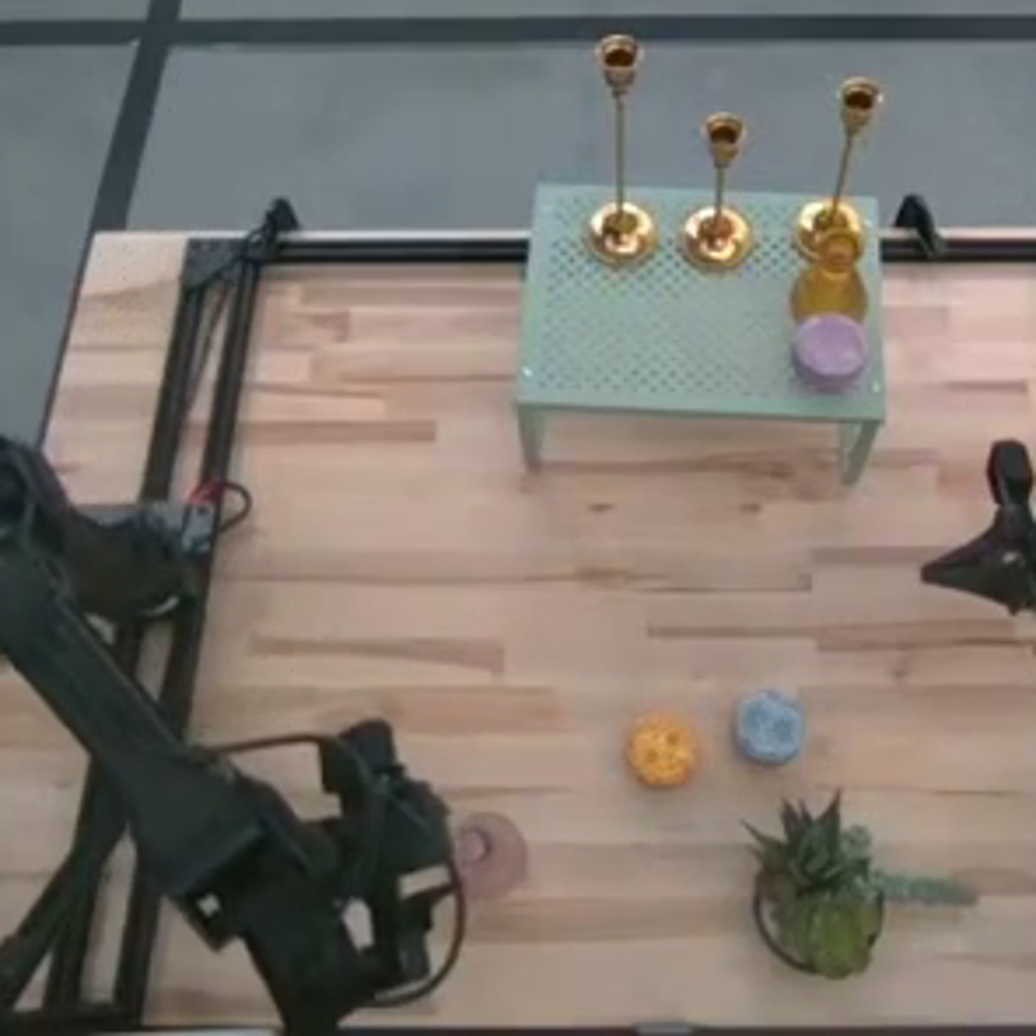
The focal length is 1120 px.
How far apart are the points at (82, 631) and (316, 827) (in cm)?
21.7
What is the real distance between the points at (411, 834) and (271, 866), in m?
0.10
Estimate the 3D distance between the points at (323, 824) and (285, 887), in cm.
8.1
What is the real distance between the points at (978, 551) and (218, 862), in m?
0.58
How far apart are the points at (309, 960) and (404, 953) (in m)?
0.12
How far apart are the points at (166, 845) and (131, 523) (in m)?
0.34
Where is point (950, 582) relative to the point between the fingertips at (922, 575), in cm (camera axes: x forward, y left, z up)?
-1.0, -2.0, -0.4
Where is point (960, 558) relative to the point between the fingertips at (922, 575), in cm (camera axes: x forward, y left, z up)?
-1.0, -2.8, 1.5
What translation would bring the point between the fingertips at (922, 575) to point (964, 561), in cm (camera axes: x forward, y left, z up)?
-0.4, -3.3, 1.2
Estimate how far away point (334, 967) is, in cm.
65.3
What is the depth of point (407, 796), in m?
0.76
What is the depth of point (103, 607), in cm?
88.6
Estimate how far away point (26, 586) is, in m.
0.62
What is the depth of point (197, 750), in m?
0.68
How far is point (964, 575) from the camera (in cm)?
87.7
